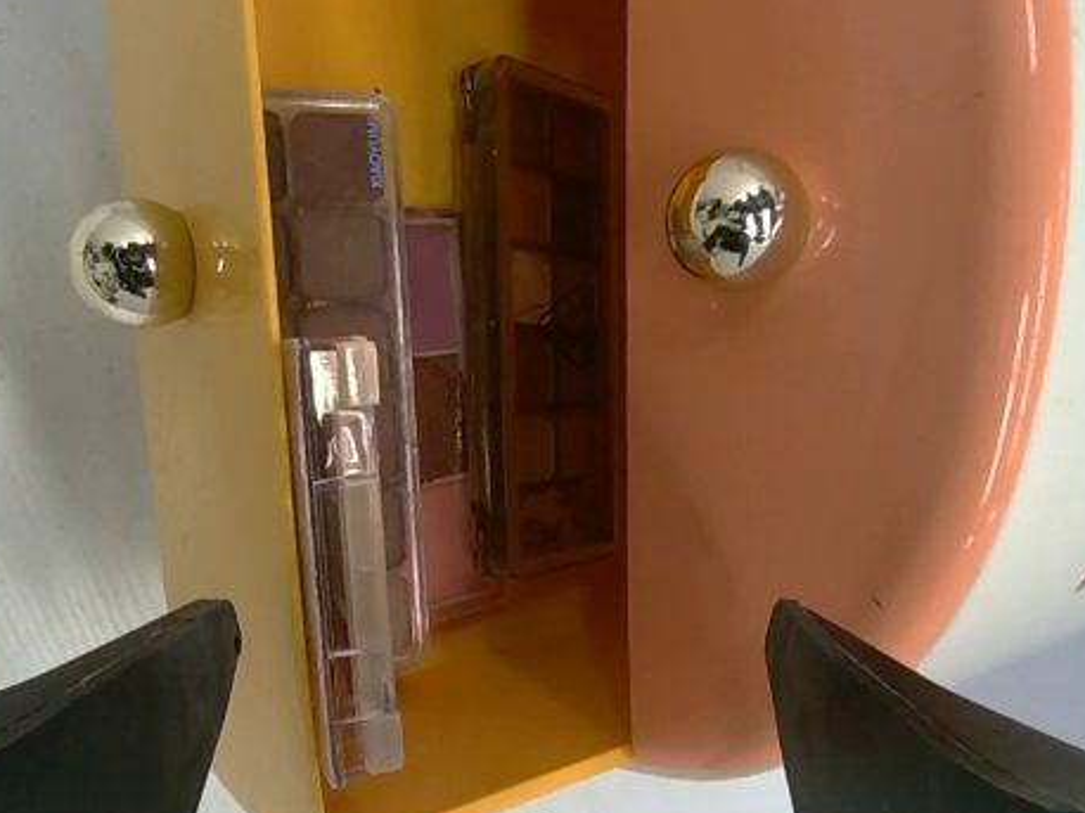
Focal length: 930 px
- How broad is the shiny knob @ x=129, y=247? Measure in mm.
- 21 mm.
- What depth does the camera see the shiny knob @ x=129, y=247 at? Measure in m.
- 0.160 m.
